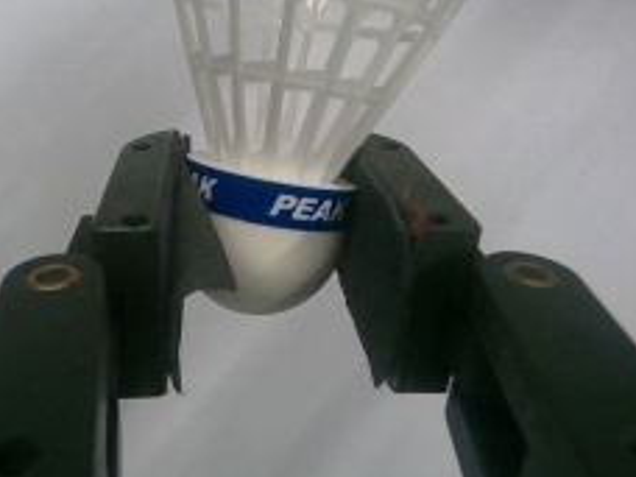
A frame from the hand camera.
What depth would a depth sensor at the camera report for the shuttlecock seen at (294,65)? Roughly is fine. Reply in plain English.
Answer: Depth: 87 mm.
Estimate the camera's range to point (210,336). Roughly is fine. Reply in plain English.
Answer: Looks like 174 mm.
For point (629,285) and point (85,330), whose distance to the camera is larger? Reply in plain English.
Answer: Point (629,285), I'd say.
